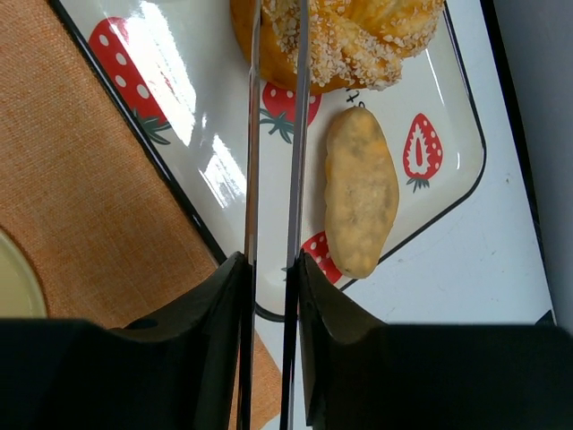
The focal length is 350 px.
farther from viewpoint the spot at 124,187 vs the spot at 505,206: The spot at 505,206
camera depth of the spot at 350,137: 25.7 cm
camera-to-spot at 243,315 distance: 13.1 cm
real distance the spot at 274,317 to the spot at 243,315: 15.9 cm
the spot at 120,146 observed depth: 21.8 cm
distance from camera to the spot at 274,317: 28.3 cm
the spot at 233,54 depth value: 24.4 cm
